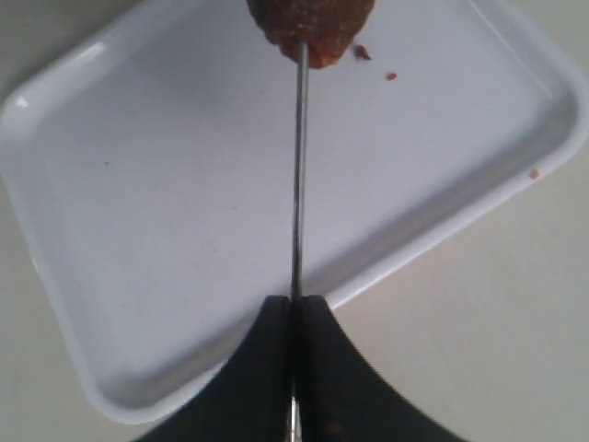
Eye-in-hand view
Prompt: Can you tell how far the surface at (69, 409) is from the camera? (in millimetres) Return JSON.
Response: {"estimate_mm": 214}

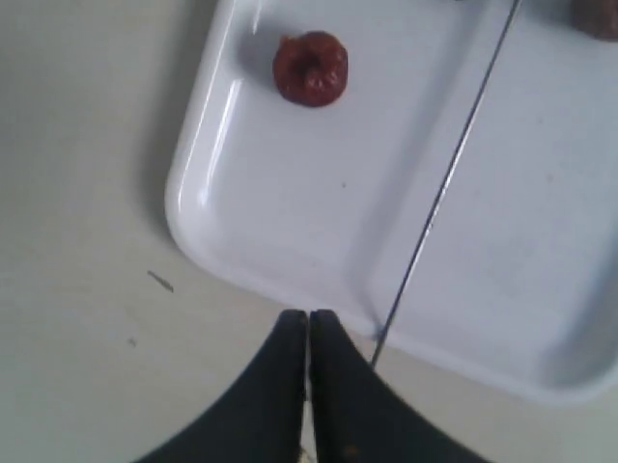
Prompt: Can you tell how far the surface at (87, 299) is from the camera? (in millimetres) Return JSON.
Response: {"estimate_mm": 210}

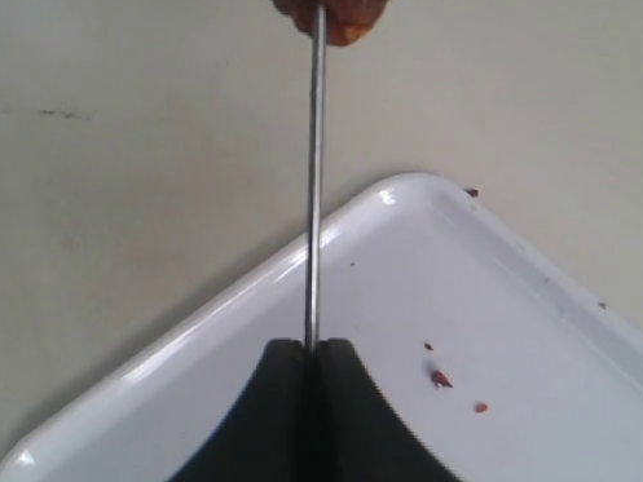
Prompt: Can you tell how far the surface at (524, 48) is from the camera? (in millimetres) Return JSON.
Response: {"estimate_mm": 345}

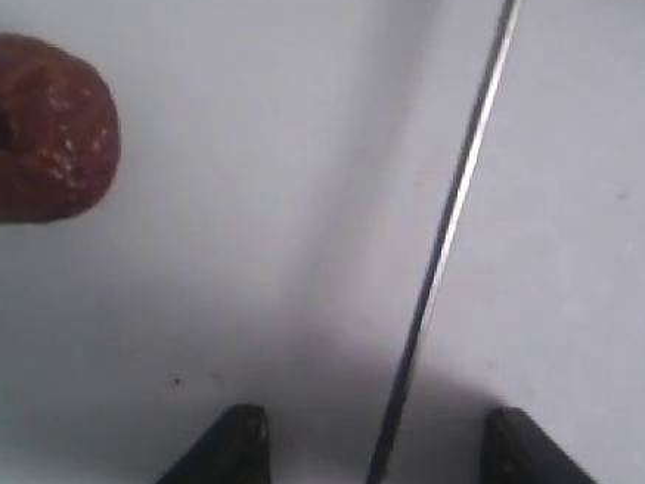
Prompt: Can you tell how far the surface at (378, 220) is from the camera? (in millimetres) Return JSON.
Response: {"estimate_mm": 110}

